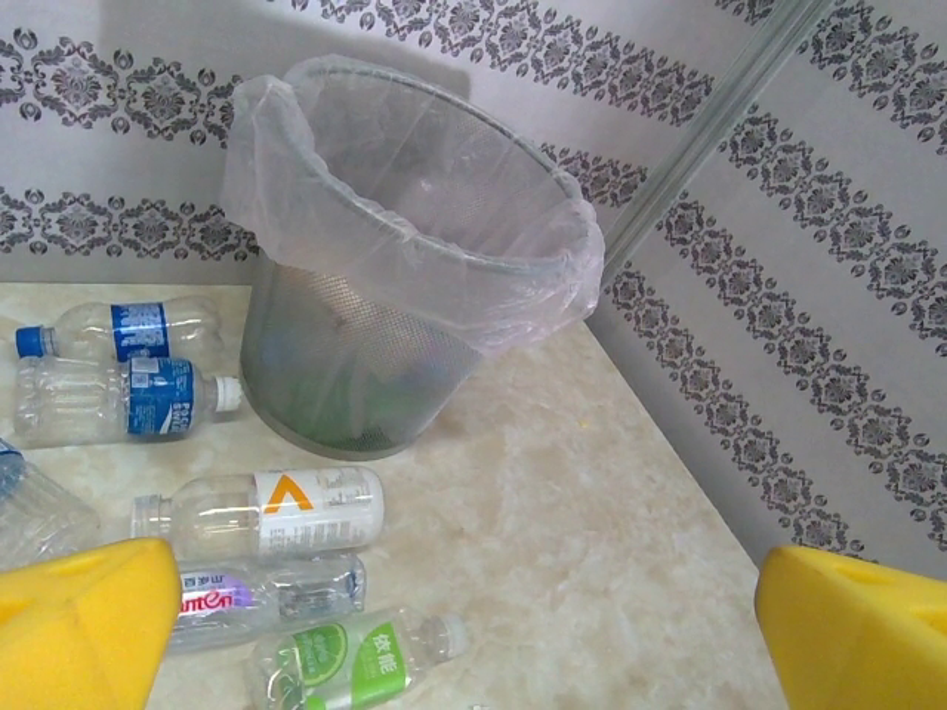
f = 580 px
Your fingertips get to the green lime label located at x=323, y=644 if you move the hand 0.098 meters to the left, 0.275 meters down and 0.199 meters forward.
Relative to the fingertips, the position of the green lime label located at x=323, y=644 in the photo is lower.
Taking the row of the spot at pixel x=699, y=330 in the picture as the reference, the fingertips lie below it.
